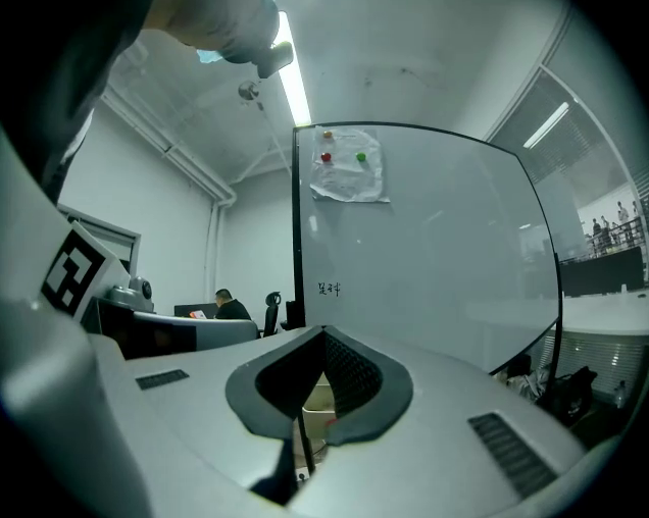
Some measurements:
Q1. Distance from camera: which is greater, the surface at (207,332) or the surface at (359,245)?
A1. the surface at (359,245)

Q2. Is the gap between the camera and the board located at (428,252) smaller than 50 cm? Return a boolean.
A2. true

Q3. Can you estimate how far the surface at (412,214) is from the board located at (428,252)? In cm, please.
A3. 10.4 cm

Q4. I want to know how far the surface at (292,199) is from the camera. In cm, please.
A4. 38.4 cm

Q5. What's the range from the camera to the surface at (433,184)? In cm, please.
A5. 37.2 cm

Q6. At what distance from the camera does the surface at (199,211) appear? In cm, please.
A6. 206.6 cm

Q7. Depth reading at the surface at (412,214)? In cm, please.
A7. 35.9 cm

